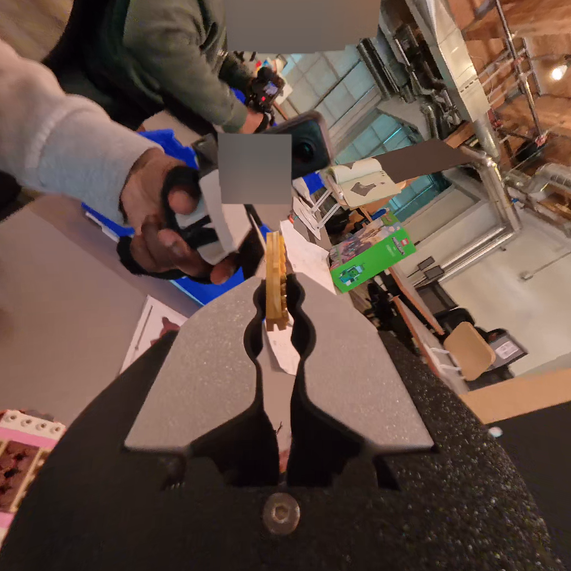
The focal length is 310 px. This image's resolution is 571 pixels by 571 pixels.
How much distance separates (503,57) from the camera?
4.15 m

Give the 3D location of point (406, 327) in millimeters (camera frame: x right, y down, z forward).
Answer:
(910, 333, 2300)

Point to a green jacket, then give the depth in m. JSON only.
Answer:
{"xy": [171, 29], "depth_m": 0.644}

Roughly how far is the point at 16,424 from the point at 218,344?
17.2 cm

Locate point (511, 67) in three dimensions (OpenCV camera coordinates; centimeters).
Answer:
(300.1, -286.3, 429.0)

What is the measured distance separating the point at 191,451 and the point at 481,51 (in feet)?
19.47

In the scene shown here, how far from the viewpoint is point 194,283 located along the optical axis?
1.448 feet

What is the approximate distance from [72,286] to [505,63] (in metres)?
5.65

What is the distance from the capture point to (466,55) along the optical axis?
4056 millimetres

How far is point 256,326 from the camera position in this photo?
0.10m

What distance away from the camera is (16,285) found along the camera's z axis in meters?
0.28

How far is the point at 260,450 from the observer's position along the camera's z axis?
1.133ft

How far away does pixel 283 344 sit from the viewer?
1.890ft

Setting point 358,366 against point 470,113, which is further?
point 470,113

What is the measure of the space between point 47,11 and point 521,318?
20.463 ft

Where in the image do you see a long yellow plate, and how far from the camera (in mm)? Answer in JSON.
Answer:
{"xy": [274, 274], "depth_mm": 133}

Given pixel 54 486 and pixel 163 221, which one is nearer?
pixel 54 486

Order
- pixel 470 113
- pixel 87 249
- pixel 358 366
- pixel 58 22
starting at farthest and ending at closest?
pixel 470 113, pixel 58 22, pixel 87 249, pixel 358 366

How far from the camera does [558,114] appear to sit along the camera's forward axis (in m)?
3.91

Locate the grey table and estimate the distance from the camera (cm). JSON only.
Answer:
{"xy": [17, 313], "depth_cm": 26.6}
